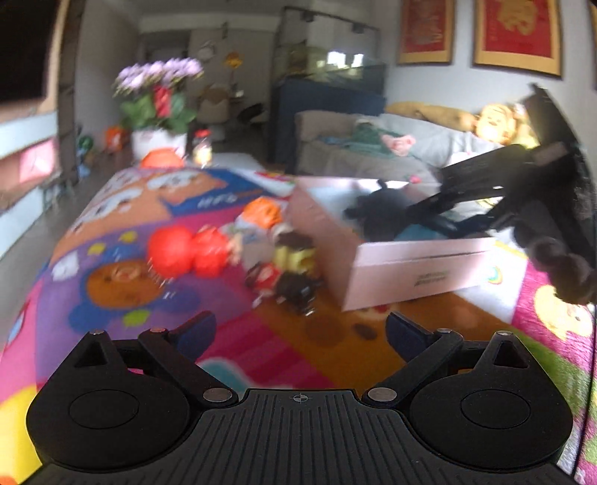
Tell me: the surface at (183, 263) or the surface at (387, 54), which is nearer the camera?
=> the surface at (183, 263)
Is there a red toy in this image? Reply YES or NO.
=> YES
Any bright cartoon play mat in view? Reply YES or NO.
=> YES
How far from the camera would you say the surface at (377, 448) is (centimetres)?
=> approx. 4.5 cm
